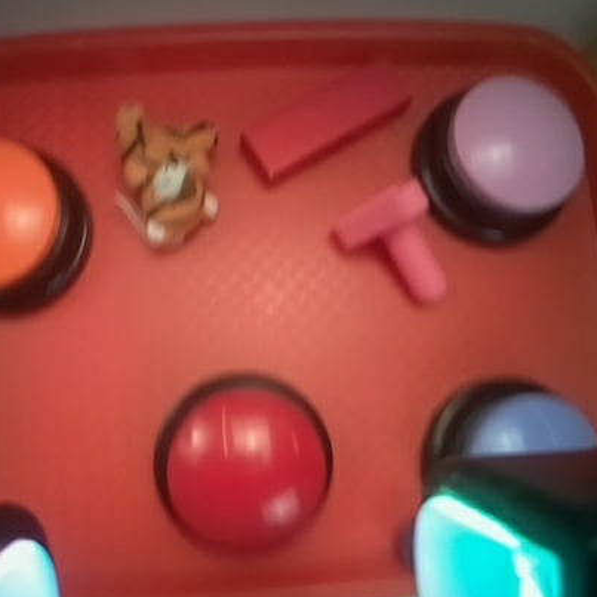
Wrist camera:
Operator: Looking at the picture, would you say the red tray at pixel 39,411 is left or right of the small plush tiger?
Robot: Left.
Operator: Toward the red button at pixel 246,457: must the red tray at pixel 39,411 shift left or right in the frame?
Robot: Right.
Operator: On the screen, to get to the red tray at pixel 39,411, which vertical direction does the small plush tiger need to take?
Robot: Down.
